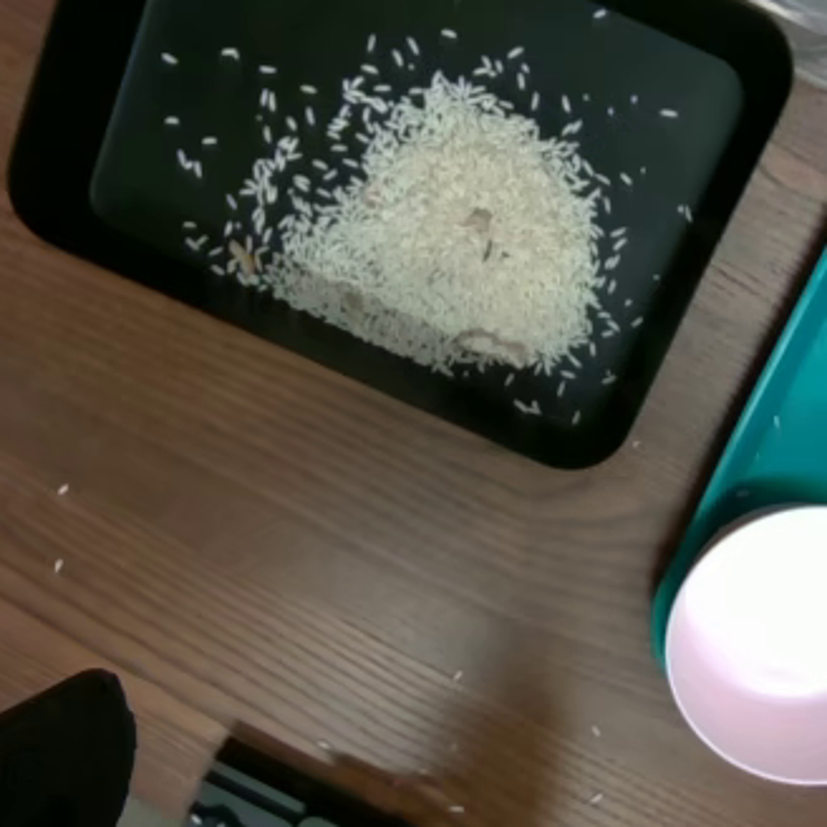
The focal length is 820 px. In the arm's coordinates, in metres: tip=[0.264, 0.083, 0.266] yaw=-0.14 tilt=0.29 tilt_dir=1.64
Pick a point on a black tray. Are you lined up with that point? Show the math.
Black tray: at (97, 124)
Going straight down, the gripper lands at: (563, 402)
Offset right in the picture ≈ -0.201 m
Offset up in the picture ≈ 0.115 m
Picture right, in the arm's axes = (cos(yaw), sin(yaw)) = (cos(-0.14), sin(-0.14)) = (0.990, -0.140)
Picture up, in the arm's axes = (-sin(yaw), cos(yaw)) = (0.140, 0.990)
Move = offset right × picture right + offset up × picture up = -0.201 × (0.990, -0.140) + 0.115 × (0.140, 0.990) = (-0.183, 0.142) m
New position = tip + move = (0.264, 0.083) + (-0.183, 0.142) = (0.081, 0.225) m
Length of the move = √((-0.183)² + 0.142²) = 0.232 m
Lined up (within 0.02 m)? 0.232 ≥ 0.02, so no
